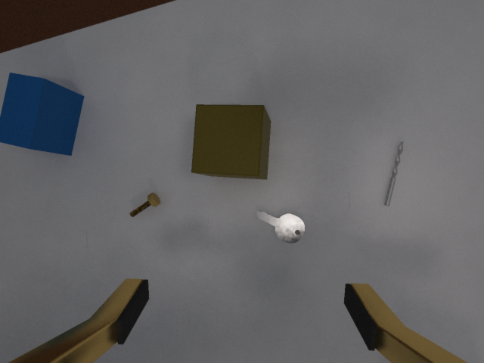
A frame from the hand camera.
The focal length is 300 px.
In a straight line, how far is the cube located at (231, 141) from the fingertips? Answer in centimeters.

10.2

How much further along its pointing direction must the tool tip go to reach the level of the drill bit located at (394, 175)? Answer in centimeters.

9.7

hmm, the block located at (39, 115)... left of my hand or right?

left

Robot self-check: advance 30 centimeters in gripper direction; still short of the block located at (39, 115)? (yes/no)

No

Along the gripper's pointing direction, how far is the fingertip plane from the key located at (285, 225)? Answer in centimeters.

10.1

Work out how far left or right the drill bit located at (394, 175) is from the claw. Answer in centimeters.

right 11.1

